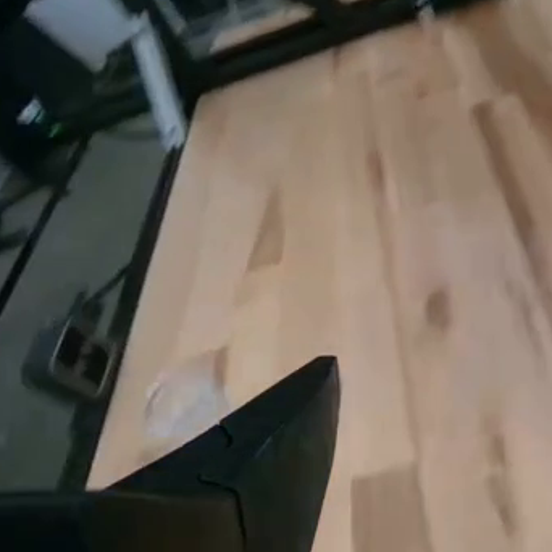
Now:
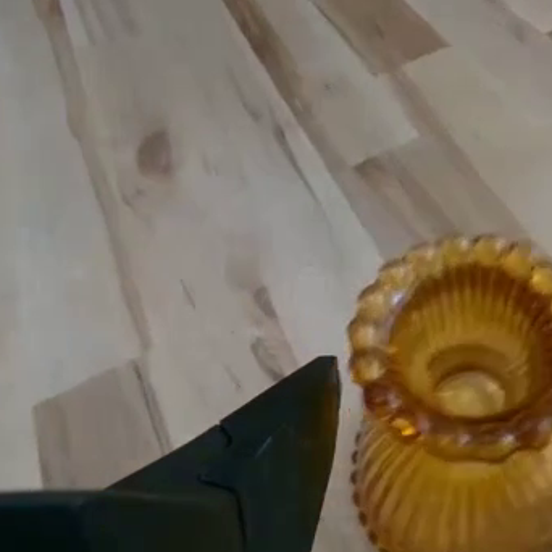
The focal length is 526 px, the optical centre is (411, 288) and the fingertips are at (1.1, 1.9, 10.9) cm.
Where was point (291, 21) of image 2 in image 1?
[548, 215]
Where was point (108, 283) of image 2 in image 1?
[400, 407]
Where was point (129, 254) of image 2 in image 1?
[414, 388]
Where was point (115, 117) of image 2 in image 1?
[412, 273]
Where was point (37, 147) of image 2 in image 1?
[361, 289]
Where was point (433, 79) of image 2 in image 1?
out of view
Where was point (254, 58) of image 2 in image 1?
[517, 242]
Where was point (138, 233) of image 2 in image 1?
[421, 373]
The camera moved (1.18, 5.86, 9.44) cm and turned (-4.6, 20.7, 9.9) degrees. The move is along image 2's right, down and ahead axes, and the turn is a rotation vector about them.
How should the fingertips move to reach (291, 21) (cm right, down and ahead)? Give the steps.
Match in image 1: (548, 215)
Lens distortion: small
Corrected for the turn = (548, 215) rotated by (4.6, -20.7, -9.9) degrees = (338, 167)
Shift in y = 167 − 21 = 146 px
Pixels from centre = 167 − 288 = -121 px
Depth = (focal length × move down − pixels from centre × move ahead) ÷ shift = (526 × 5.86 − (-121) × 9.44) ÷ 146 = (3082.36 − (-1142.24)) ÷ 146 = 4224.6 ÷ 146 = 28.9 cm
Right of the camera ≈ -6.7 cm
Down from the camera ≈ -14.8 cm
Offset = (right, down, depth) − fingertips = (-6.7, -14.8, 28.9) − (1.1, 1.9, 10.9) = (-7.8, -16.7, 18.0) cm
Between the fingers? no
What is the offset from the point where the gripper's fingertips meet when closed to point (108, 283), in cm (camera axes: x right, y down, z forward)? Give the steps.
Match in image 1: (400, 407)
Lens distortion: small
Corrected for the turn = (400, 407) rotated by (4.6, -20.7, -9.9) degrees = (221, 387)
Shift in x = 221 − 108 = 113 px
Pixels from centre = 221 − 411 = -190 px
Depth = (focal length × move right − pixels from centre × move ahead) ÷ shift = (526 × 1.18 − (-190) × 9.44) ÷ 113 = (620.68 − (-1793.6)) ÷ 113 = 2414.28 ÷ 113 = 21.4 cm
Right of the camera = (x − centre x) × depth ÷ focal length = (108 − 411) × 21.4 ÷ 526 = -12.3 cm
Down from the camera = (y − centre y) × depth ÷ focal length = (283 − 288) × 21.4 ÷ 526 = -0.2 cm
Offset = (right, down, depth) − fingertips = (-12.3, -0.2, 21.4) − (1.1, 1.9, 10.9) = (-13.4, -2.1, 10.5) cm
Between the fingers? no
